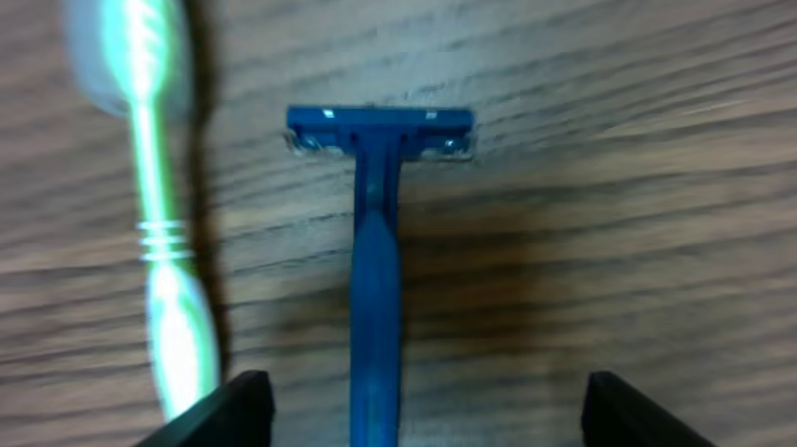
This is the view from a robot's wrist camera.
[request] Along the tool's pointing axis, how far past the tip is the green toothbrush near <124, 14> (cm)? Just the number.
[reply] 2.9
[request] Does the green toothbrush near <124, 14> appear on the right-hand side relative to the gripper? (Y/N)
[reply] N
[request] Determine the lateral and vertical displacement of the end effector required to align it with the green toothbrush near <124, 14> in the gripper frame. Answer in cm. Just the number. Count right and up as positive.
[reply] (-5.7, 6.9)
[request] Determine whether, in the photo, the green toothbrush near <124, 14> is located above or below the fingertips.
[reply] above
